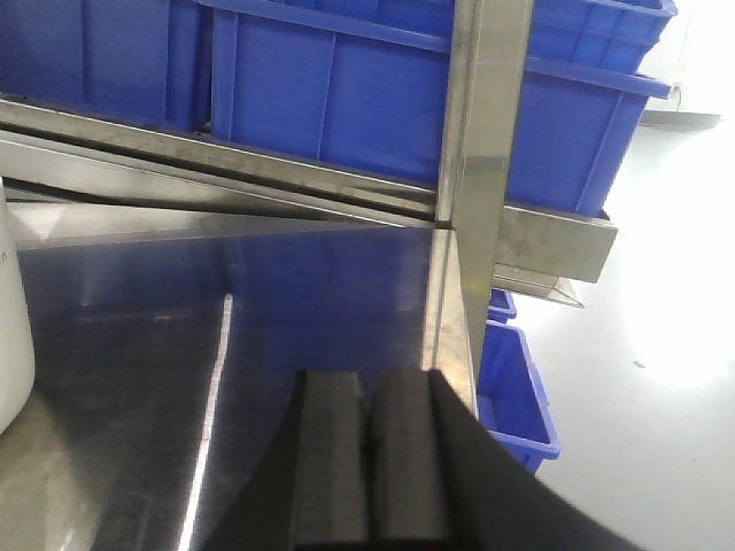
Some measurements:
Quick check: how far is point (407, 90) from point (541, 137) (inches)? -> The distance separating point (407, 90) and point (541, 137) is roughly 5.9 inches.
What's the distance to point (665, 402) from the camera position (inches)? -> The distance from the camera to point (665, 402) is 68.2 inches.
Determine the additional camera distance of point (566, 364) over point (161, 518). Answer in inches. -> Depth-wise, point (566, 364) exceeds point (161, 518) by 61.5 inches.
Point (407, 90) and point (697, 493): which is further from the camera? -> Of the pair point (407, 90) and point (697, 493), the one farther out is point (697, 493).
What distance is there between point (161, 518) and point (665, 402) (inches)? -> The distance separating point (161, 518) and point (665, 402) is roughly 70.8 inches.
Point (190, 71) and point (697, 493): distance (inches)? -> The Euclidean distance from point (190, 71) to point (697, 493) measures 60.3 inches.
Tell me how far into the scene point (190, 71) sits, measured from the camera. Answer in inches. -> The depth of point (190, 71) is 24.4 inches.
